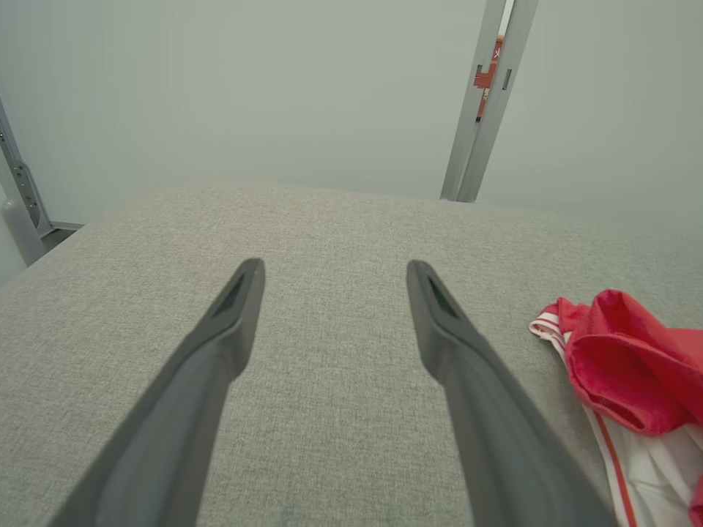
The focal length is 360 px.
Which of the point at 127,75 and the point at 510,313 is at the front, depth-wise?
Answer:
The point at 510,313.
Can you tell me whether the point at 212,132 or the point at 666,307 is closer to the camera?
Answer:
The point at 666,307.
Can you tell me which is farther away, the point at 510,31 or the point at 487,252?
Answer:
The point at 510,31.
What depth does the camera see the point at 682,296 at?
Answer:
Around 32.1 cm.
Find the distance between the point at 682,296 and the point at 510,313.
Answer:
Around 17.4 cm.
